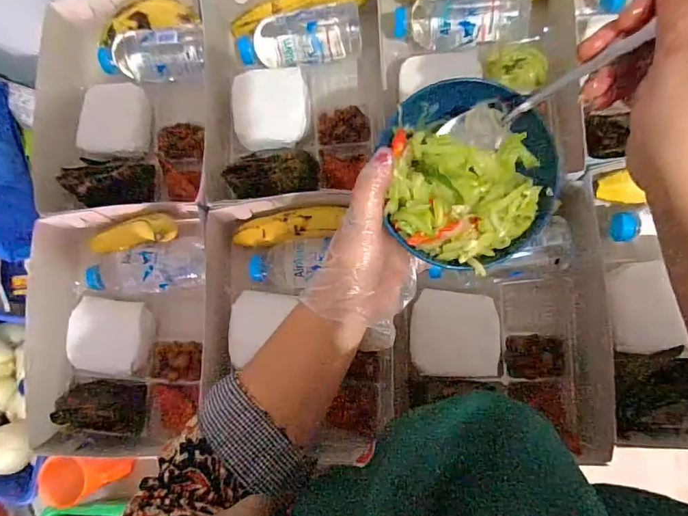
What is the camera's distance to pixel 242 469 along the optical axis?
292 millimetres

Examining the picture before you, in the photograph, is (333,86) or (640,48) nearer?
(640,48)

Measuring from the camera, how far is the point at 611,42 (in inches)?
10.60

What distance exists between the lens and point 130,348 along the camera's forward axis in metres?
0.49

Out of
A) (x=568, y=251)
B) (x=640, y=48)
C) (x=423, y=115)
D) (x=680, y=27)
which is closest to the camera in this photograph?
(x=680, y=27)

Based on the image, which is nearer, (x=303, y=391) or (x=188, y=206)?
(x=303, y=391)

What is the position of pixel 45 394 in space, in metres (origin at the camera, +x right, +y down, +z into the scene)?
(-0.339, 0.156, 0.466)

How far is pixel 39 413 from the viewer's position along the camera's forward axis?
457 mm

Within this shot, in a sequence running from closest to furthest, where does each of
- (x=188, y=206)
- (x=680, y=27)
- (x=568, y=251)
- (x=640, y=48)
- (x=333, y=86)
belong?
(x=680, y=27) < (x=640, y=48) < (x=568, y=251) < (x=188, y=206) < (x=333, y=86)

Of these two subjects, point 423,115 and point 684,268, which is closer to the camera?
point 684,268

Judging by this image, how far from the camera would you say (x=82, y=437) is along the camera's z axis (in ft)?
1.54

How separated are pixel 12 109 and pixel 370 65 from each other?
0.58 meters

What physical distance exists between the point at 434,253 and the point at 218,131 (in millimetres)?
316

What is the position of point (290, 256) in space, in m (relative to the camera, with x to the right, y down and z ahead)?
(-0.060, 0.000, 0.479)

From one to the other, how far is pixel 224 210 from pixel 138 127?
18.4 centimetres

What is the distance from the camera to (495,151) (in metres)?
0.31

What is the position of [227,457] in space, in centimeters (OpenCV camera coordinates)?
(-8.5, 14.5, 29.4)

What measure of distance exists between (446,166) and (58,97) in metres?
0.50

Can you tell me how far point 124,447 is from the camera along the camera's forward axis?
47.3cm

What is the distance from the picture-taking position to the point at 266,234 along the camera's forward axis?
19.44 inches

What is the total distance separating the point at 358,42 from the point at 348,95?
0.06 metres

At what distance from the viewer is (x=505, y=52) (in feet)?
1.69

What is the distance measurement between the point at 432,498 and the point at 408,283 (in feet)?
0.54
